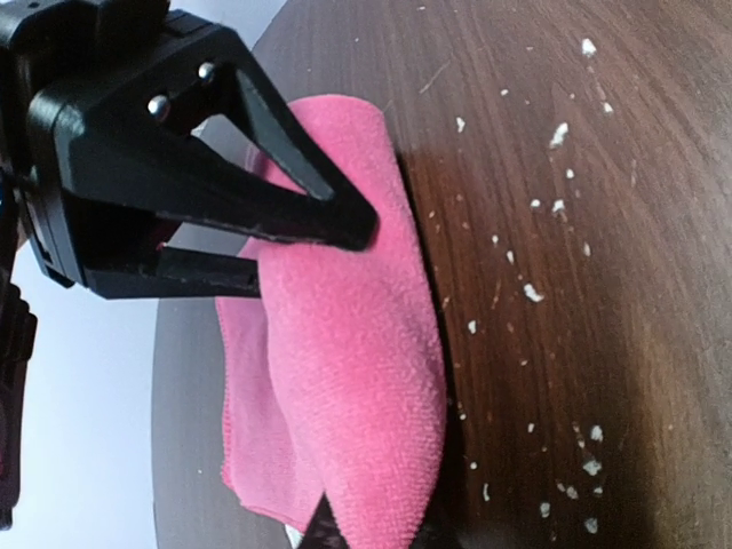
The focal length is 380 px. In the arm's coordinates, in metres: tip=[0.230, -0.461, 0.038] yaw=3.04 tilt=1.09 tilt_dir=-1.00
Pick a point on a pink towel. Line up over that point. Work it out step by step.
Pink towel: pixel (334, 406)
Where the gripper would land: (438, 476)
Offset right in the image: about 0.016 m (as if seen from straight overhead; perspective puts the point's pixel left of the landing spot)
Offset up in the image: about 0.021 m
Image right, in the arm's axes = (cos(yaw), sin(yaw)) = (cos(3.04), sin(3.04)) = (-0.995, 0.101)
Image up, in the arm's axes = (-sin(yaw), cos(yaw)) = (-0.101, -0.995)
Move = offset right * image right + offset up * image up = 0.016 * (-0.995, 0.101) + 0.021 * (-0.101, -0.995) = (-0.018, -0.019) m
Target = tip + move = (0.230, -0.461) + (-0.018, -0.019) = (0.212, -0.480) m
Distance to move = sqrt((-0.018)^2 + (-0.019)^2) = 0.026 m
Lined up before the move (within 0.02 m)? 0.026 >= 0.02, so no
